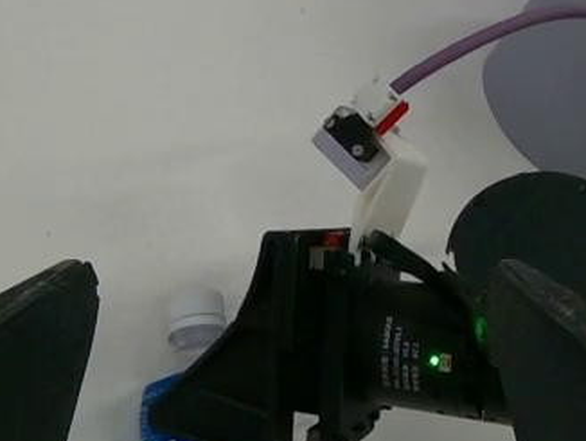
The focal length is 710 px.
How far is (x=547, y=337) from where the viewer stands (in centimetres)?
11.1

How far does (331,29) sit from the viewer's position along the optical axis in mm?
608

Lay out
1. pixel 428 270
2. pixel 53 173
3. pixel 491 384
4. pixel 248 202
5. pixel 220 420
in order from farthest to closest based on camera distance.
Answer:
pixel 248 202
pixel 53 173
pixel 220 420
pixel 428 270
pixel 491 384

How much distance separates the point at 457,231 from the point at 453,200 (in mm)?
331

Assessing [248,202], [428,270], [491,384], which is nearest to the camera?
[491,384]

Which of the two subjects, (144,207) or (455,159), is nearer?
(144,207)

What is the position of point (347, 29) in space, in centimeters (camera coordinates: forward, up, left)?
(61.7, 16.9, -4.9)

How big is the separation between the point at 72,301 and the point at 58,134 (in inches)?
13.14

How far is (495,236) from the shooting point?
233mm

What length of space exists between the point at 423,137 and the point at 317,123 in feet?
0.331

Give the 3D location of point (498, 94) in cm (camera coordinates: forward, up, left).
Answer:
(63.5, 11.6, -18.9)

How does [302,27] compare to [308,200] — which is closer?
[308,200]

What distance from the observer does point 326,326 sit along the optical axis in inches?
11.77

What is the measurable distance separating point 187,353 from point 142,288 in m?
0.046

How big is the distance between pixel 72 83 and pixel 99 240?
11.8 centimetres

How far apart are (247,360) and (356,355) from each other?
4.9 centimetres

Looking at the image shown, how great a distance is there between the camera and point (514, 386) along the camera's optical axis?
0.131m

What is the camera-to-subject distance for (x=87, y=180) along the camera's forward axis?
439 millimetres

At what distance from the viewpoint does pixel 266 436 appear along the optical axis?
305 mm

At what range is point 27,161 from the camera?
1.409 feet

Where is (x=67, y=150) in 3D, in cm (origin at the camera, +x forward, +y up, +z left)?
(44.5, 4.4, 14.1)

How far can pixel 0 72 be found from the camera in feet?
1.485

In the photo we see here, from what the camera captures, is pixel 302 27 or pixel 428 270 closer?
pixel 428 270
